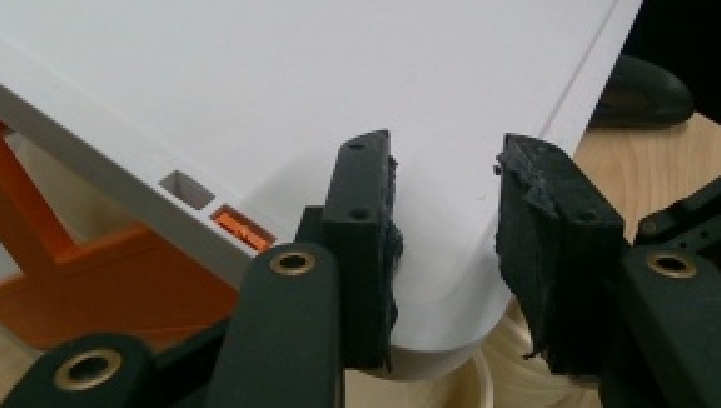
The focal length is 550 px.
<question>Is the surface at [501, 106] or is the surface at [163, 178] the farther one from the camera?
(a) the surface at [163, 178]
(b) the surface at [501, 106]</question>
<answer>(b) the surface at [501, 106]</answer>
<question>Camera-wise, the surface at [16, 103] or the surface at [361, 346], which is closer?
(a) the surface at [361, 346]
(b) the surface at [16, 103]</question>
<answer>(a) the surface at [361, 346]</answer>
<question>For the surface at [231, 239] and the surface at [632, 161], whose distance to the camera is larger?
(a) the surface at [632, 161]
(b) the surface at [231, 239]</question>
<answer>(a) the surface at [632, 161]</answer>
<question>What is the depth value of the surface at [289, 256]?
(a) 7.2 cm
(b) 14.6 cm</question>
<answer>(a) 7.2 cm</answer>
<question>How far is the surface at [501, 106] to the surface at [163, 178]?
(a) 33.4 cm
(b) 9.7 cm
(c) 18.0 cm</question>
<answer>(b) 9.7 cm</answer>
